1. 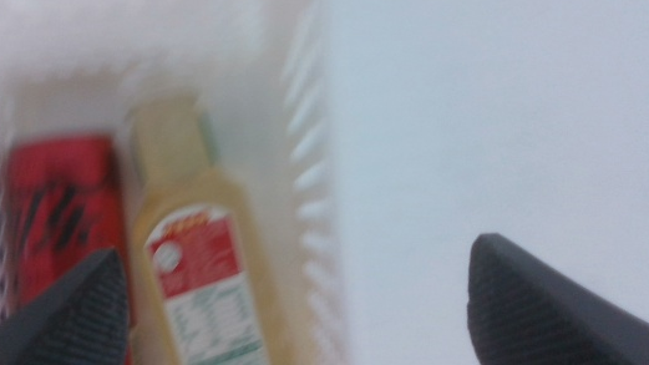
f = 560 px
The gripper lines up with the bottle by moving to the left.
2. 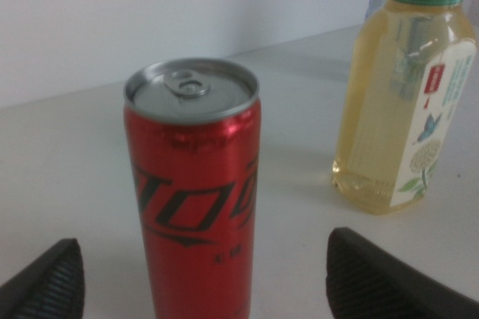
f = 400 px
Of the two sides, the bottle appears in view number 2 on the right.
